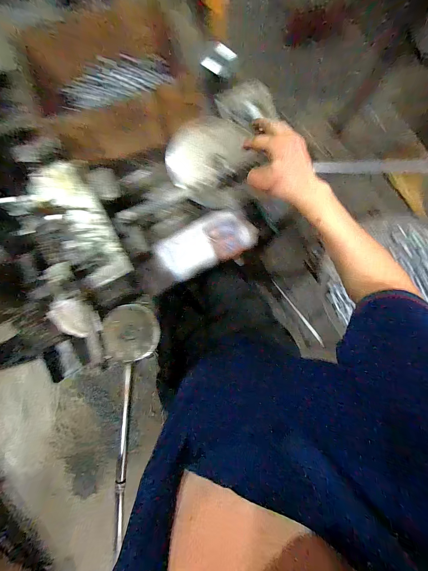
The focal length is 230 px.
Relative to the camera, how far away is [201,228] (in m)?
0.56

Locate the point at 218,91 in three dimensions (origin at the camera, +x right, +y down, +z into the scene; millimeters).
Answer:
(12, -501, 603)

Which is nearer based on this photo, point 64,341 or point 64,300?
point 64,300

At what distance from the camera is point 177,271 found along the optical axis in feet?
1.96

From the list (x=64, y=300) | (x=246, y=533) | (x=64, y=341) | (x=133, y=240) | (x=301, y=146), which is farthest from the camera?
(x=64, y=341)

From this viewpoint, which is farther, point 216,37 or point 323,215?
point 216,37

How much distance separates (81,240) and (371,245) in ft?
1.49

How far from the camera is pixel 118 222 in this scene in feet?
1.45

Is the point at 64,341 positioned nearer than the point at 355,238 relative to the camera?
No

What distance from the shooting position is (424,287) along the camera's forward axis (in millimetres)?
645

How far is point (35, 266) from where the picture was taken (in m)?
0.47

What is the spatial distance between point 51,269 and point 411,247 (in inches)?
33.74

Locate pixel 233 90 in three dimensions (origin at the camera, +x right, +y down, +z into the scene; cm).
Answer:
(5.0, -50.1, 60.0)

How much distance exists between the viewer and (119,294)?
43.6 cm

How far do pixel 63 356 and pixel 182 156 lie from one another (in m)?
0.60

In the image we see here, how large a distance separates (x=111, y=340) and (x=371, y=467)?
1.618ft

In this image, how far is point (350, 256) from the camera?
32.5cm

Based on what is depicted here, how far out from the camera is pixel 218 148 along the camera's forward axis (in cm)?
49.5

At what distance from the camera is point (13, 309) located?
1.532 ft

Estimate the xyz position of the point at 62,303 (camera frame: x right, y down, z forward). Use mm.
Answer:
(-362, 42, 559)

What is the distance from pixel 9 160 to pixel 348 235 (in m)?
0.64

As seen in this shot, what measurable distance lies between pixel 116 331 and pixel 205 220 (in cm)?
32.0

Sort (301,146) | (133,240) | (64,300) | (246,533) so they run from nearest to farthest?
1. (246,533)
2. (301,146)
3. (133,240)
4. (64,300)
